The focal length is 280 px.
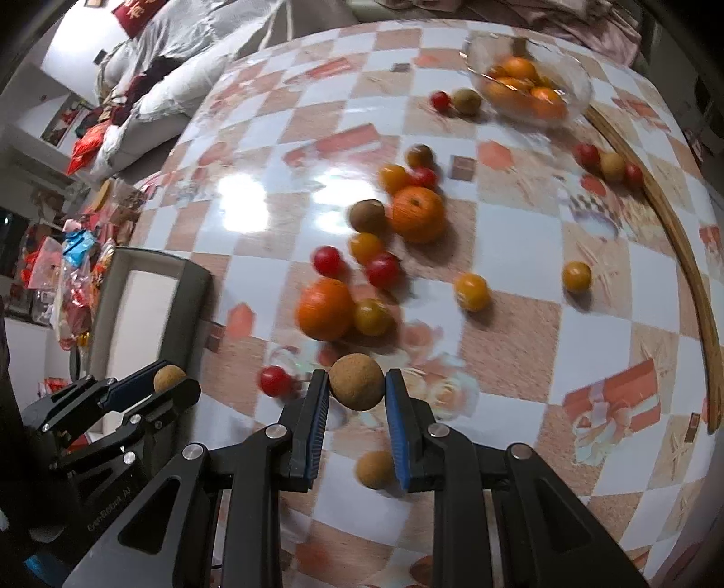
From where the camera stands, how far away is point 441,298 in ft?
0.56

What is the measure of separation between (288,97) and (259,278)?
0.805ft

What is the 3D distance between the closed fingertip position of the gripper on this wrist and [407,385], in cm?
4.9

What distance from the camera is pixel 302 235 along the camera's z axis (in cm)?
21.1

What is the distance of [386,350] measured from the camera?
0.17 m

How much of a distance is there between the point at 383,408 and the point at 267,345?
0.10 meters

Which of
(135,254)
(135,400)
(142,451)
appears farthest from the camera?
(135,254)

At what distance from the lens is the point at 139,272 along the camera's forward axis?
11.14 inches

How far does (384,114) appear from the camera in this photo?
0.21 meters

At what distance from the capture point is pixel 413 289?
0.18 m

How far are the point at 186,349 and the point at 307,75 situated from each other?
363mm

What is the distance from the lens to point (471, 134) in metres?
0.18

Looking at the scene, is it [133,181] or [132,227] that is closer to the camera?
[132,227]

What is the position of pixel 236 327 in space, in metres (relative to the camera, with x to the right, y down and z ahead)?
(-0.098, 0.015, 0.214)

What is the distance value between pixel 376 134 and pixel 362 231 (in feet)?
0.35

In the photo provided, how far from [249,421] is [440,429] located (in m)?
0.17

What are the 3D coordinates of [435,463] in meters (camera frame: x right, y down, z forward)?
(0.022, 0.042, 0.065)

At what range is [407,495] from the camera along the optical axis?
5.88 inches

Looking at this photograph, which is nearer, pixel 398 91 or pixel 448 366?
pixel 448 366

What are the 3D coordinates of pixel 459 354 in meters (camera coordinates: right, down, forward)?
(0.063, 0.028, 0.159)

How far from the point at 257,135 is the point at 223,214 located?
109 mm

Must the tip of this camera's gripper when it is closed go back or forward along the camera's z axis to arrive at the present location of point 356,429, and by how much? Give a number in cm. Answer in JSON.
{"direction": "forward", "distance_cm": 4.0}

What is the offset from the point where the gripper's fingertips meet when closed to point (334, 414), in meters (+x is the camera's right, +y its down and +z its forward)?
(-0.015, 0.033, 0.046)

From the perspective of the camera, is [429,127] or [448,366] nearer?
[448,366]

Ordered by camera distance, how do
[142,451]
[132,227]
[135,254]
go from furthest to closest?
[132,227] → [135,254] → [142,451]

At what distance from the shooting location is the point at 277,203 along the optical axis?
0.745 feet

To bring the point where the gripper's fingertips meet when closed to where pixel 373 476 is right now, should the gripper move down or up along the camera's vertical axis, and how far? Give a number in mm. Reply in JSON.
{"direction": "down", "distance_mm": 59}
